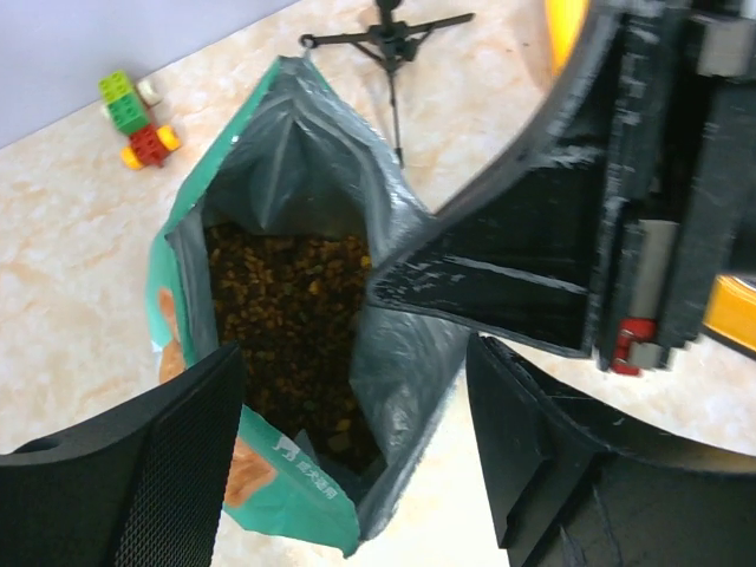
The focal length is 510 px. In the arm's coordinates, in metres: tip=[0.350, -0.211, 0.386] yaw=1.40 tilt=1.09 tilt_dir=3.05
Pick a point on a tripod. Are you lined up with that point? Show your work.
Tripod: pixel (389, 34)
Where the gripper would land, going straight down: (411, 382)
Offset right in the image ≈ -0.012 m
Offset up in the image ≈ 0.324 m
Image right, in the arm's axes = (cos(yaw), sin(yaw)) = (cos(1.40), sin(1.40)) = (0.170, 0.985)
Image up, in the arm's axes = (-sin(yaw), cos(yaw)) = (-0.985, 0.170)
Move = offset right × image right + offset up × image up = -0.012 × (0.170, 0.985) + 0.324 × (-0.985, 0.170) = (-0.321, 0.043) m
Goal = tip + move = (0.350, -0.211) + (-0.321, 0.043) = (0.029, -0.168) m
Distance to move = √((-0.321)² + 0.043²) = 0.324 m
Lined up (within 0.02 m)? 0.324 ≥ 0.02, so no
